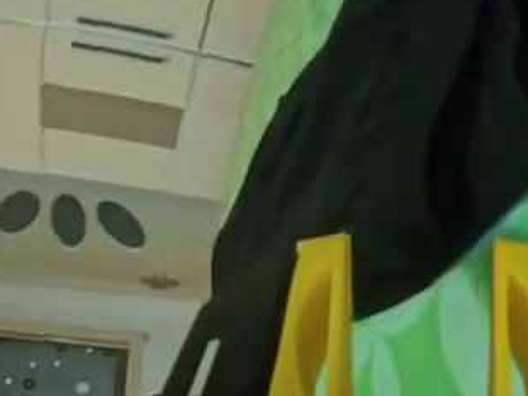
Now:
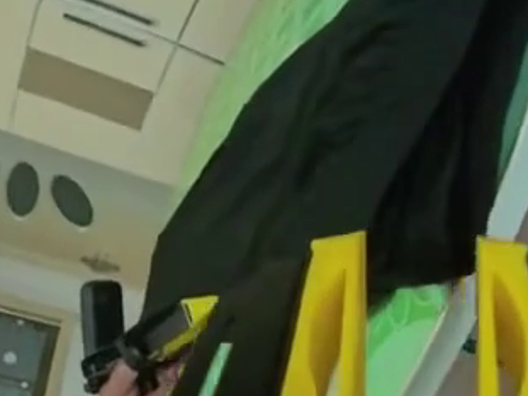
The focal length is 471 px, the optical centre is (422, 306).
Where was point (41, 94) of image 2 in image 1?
[66, 128]
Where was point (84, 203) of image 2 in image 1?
[133, 224]
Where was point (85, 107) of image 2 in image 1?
[115, 135]
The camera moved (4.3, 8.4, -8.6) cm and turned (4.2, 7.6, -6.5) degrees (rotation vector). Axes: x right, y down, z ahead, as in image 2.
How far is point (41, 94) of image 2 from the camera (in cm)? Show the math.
In image 1: (66, 128)
Lens distortion: too large to triangulate
Depth by eye ≈ 107.4 cm
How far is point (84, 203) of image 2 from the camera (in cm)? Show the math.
In image 1: (133, 224)
Lens distortion: too large to triangulate
Depth by eye ≈ 204.9 cm
